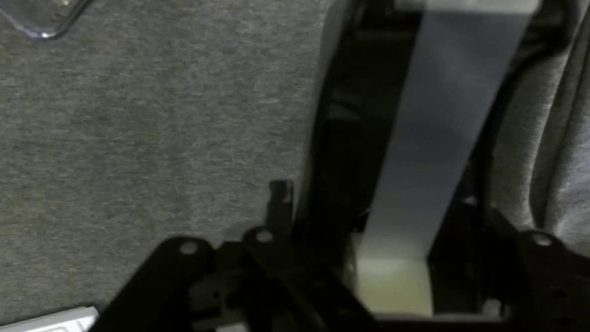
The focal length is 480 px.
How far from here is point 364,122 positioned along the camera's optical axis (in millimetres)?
106

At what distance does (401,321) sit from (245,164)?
17.6 cm

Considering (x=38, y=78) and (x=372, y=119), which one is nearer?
(x=372, y=119)

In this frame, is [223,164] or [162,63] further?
[223,164]

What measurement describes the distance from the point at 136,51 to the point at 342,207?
157 mm

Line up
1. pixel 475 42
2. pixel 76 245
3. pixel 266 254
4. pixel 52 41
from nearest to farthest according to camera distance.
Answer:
pixel 475 42
pixel 266 254
pixel 52 41
pixel 76 245

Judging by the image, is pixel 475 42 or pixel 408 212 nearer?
pixel 475 42

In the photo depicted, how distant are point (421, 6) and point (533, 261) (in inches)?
2.59

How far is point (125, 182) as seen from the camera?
0.853 ft

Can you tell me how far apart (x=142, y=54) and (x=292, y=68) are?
0.075 metres

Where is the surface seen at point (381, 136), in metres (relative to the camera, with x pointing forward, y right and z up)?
(0.108, 0.019, 0.007)

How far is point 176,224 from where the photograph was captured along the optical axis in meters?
0.272

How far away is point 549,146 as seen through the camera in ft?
0.825

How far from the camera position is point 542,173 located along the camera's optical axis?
0.845ft

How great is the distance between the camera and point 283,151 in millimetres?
259

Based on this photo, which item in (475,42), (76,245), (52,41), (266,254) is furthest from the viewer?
(76,245)

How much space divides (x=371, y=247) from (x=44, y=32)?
184 mm

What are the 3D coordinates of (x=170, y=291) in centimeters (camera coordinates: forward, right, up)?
(9.9, -2.6, -2.6)

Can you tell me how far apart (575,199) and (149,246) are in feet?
0.773

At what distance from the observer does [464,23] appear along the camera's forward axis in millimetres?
87

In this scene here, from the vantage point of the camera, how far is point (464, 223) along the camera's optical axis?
128 mm

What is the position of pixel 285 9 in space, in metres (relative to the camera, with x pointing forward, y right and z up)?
(0.231, -0.005, 0.076)

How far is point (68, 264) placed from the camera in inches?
10.91
